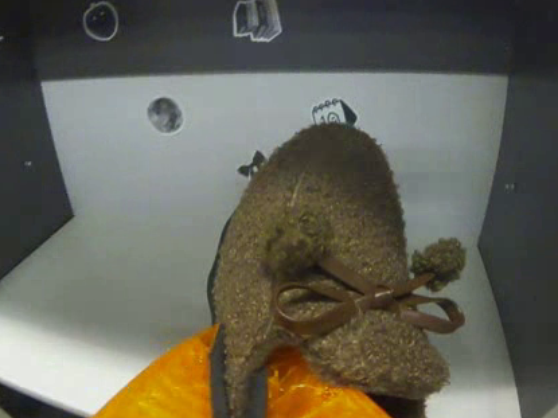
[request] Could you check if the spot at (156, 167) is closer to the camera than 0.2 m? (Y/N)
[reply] N
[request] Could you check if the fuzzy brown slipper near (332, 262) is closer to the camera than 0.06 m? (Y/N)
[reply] N
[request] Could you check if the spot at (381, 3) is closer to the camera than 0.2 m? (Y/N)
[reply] N
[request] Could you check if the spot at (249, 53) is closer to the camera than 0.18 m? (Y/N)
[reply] N
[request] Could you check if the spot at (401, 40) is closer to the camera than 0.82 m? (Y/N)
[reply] Y
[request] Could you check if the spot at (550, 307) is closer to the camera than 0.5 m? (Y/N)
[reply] Y
